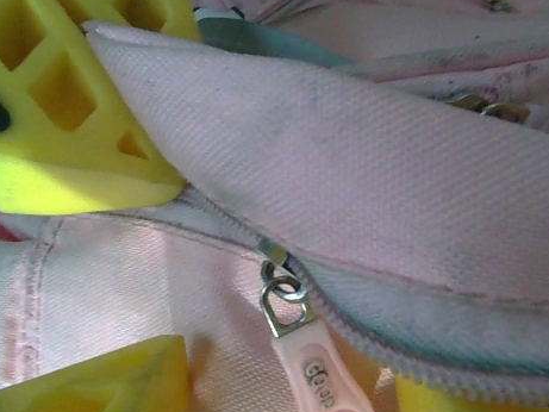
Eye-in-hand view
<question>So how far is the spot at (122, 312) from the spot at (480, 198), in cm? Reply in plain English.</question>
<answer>The spot at (122, 312) and the spot at (480, 198) are 8.4 cm apart.</answer>
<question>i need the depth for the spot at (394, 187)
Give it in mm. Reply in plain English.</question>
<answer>The spot at (394, 187) sits 62 mm from the camera.</answer>
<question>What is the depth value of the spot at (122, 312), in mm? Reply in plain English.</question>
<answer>The spot at (122, 312) appears at a camera distance of 110 mm.</answer>
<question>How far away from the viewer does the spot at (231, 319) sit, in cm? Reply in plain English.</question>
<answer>The camera sees the spot at (231, 319) at a depth of 9.7 cm.</answer>
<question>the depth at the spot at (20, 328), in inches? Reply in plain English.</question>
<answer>Looking through the camera, the spot at (20, 328) is about 4.7 in away.</answer>
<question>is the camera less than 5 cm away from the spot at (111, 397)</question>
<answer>No</answer>
